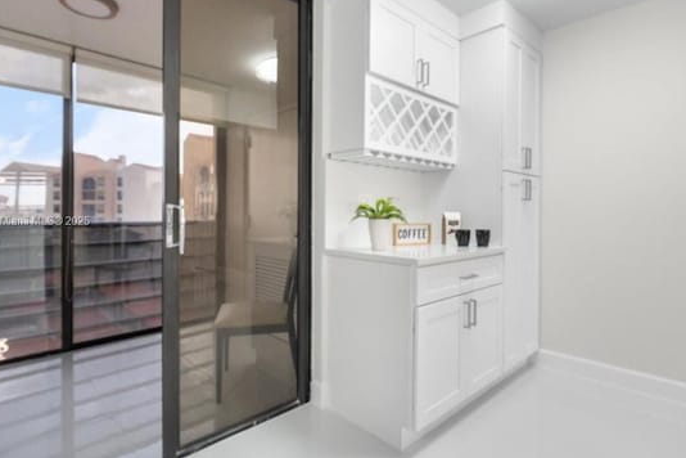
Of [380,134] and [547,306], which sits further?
[547,306]

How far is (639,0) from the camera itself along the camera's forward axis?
2.38m

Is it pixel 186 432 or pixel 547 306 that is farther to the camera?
pixel 547 306

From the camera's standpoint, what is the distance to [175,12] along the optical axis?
166 cm

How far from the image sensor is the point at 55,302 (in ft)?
10.4

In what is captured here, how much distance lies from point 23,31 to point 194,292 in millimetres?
2761

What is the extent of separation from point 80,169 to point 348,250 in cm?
266

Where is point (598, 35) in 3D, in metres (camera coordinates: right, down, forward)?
(1.75, -1.33, 2.56)

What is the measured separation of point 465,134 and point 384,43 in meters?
0.92

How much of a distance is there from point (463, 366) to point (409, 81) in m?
1.66

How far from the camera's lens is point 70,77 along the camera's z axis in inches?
123

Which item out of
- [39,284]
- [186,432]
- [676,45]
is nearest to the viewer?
[186,432]

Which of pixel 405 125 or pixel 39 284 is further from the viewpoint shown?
pixel 39 284

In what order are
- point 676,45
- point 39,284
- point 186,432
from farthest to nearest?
point 39,284 > point 676,45 > point 186,432

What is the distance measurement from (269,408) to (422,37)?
239 centimetres

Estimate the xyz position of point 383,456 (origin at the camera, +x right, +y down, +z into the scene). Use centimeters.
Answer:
(19, 108, 179)

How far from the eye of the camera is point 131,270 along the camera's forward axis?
12.3 ft

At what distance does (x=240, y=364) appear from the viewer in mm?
2001

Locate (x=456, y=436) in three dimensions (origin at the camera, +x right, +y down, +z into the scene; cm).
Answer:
(58, 107, 195)

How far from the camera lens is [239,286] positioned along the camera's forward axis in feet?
6.49

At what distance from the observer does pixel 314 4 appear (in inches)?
88.2

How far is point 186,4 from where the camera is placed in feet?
5.63

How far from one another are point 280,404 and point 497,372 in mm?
1351
